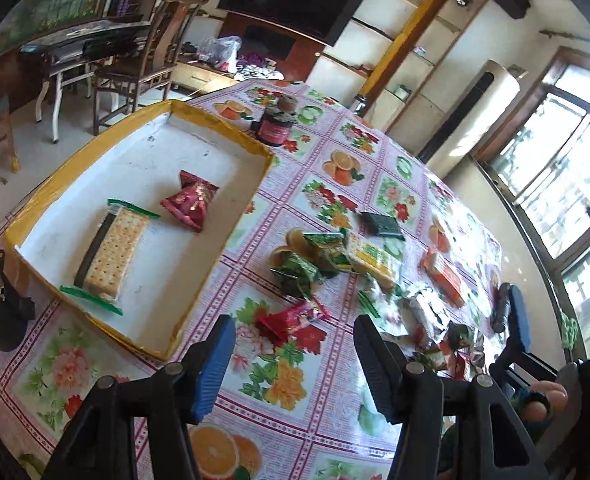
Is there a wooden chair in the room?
Yes, a wooden chair stands in the background at the upper left.
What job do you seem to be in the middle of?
I seem to be sorting packaged snacks from the table into the tray.
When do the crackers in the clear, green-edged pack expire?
I can't tell when they expire, as no date is readable in the photo.
How far does the camera sit from the yellow-rimmed white tray near (232, 134)?
Around 328 mm.
